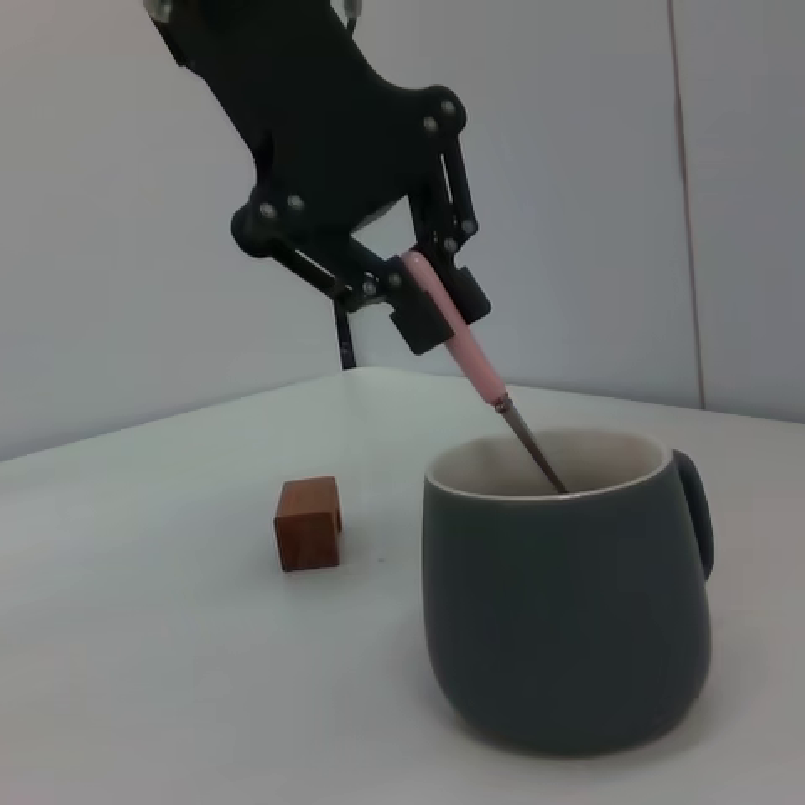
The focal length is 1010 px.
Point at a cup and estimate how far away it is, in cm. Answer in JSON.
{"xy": [567, 629], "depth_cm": 30.9}
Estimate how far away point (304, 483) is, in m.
0.55
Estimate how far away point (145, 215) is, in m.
0.90
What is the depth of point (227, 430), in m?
0.84
